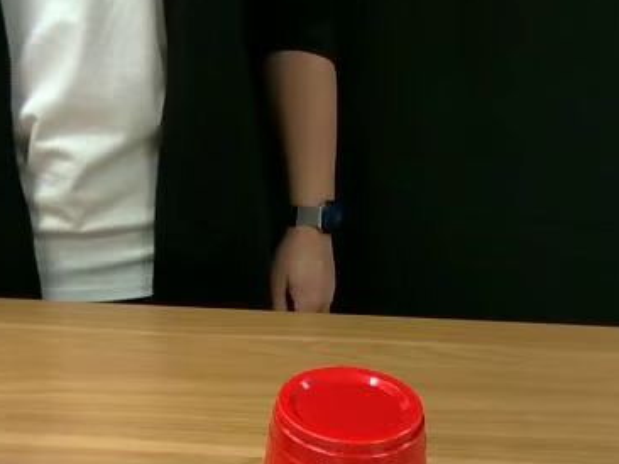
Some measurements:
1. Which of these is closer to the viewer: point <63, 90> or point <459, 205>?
Point <63, 90>
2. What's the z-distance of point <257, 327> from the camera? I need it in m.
0.607 m
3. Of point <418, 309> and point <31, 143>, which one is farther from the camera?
Point <418, 309>
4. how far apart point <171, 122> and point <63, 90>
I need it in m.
0.106 m
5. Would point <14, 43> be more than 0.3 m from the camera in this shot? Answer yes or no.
Yes
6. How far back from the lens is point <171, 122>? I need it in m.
0.642 m
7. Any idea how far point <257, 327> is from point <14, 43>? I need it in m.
0.353 m
